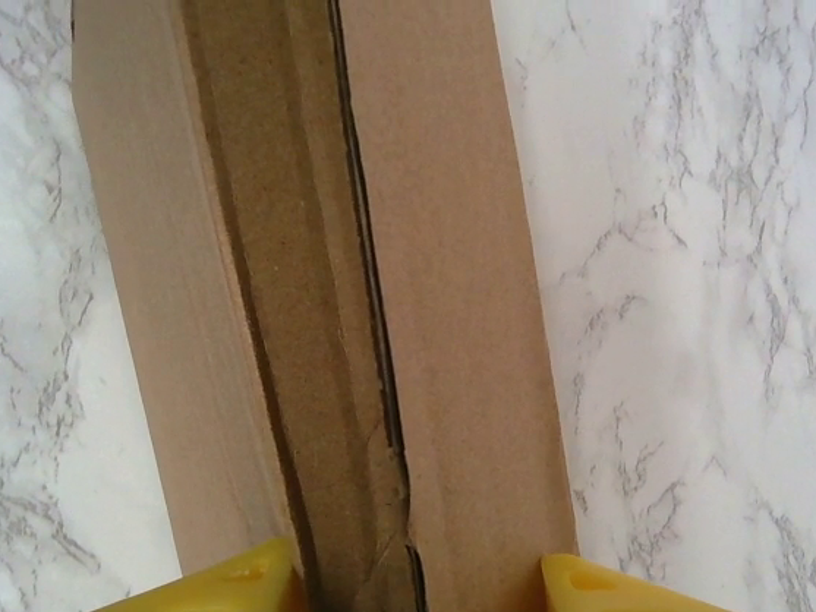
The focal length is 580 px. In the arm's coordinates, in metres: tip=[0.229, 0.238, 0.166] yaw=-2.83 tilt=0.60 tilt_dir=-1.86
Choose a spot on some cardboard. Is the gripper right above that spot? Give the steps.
Cardboard: pixel (303, 160)
Spot straight below the gripper: (422, 578)
Offset right in the picture ≈ -0.021 m
Offset up in the picture ≈ 0.061 m
Picture right, in the arm's axes = (cos(yaw), sin(yaw)) = (cos(-2.83), sin(-2.83)) = (-0.952, -0.307)
Picture up, in the arm's axes = (-sin(yaw), cos(yaw)) = (0.307, -0.952)
Move = offset right × picture right + offset up × picture up = -0.021 × (-0.952, -0.307) + 0.061 × (0.307, -0.952) = (0.039, -0.052) m
Target = tip + move = (0.229, 0.238) + (0.039, -0.052) = (0.268, 0.186) m
Distance to move = √(0.039² + (-0.052)²) = 0.065 m
Lined up (within 0.02 m)? 0.065 ≥ 0.02, so no
